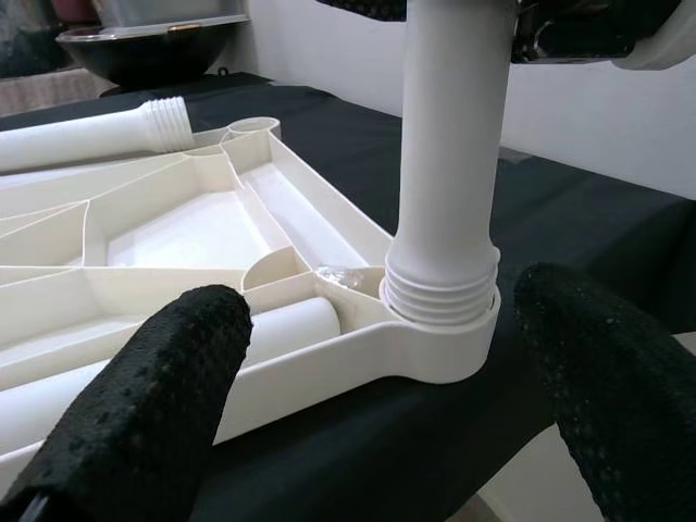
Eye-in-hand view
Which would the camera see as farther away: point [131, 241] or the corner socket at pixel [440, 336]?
Point [131, 241] is the farther one.
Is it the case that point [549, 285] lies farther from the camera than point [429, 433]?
nope
